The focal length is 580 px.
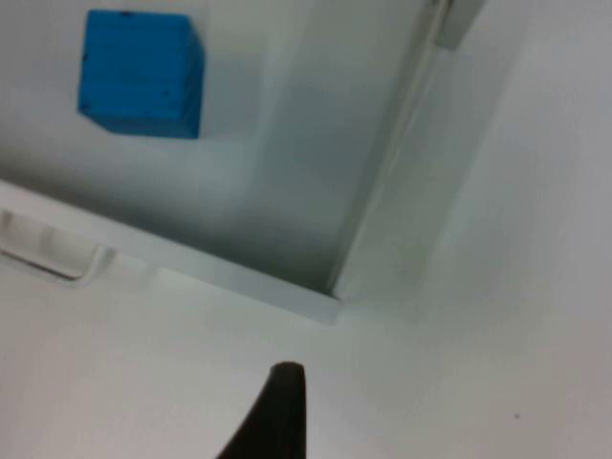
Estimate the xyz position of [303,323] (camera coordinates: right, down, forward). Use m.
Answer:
(-0.001, 0.034, 0.255)

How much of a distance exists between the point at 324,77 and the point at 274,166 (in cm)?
4.4

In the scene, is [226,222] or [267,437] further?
[226,222]

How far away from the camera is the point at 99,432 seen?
255 mm

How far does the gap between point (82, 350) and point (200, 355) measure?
51mm

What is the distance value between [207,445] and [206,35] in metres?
0.177

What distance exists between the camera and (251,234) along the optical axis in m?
0.254

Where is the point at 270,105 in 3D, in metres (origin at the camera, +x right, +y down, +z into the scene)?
(-0.015, -0.061, 0.254)

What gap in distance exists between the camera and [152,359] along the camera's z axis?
10.08 inches

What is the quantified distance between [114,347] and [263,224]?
0.278 ft

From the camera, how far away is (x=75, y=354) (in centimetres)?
25.7

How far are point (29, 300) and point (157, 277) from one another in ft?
0.185

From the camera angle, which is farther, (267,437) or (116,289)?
(116,289)

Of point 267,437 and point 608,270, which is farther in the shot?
point 608,270

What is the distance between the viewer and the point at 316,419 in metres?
0.251

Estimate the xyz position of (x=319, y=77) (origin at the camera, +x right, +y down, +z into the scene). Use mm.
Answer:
(6, -73, 254)

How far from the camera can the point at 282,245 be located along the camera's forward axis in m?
0.254

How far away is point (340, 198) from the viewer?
255mm

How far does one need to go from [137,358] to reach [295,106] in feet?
0.426

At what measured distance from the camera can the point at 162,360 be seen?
0.256 meters

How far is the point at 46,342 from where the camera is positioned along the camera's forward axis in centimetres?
25.7
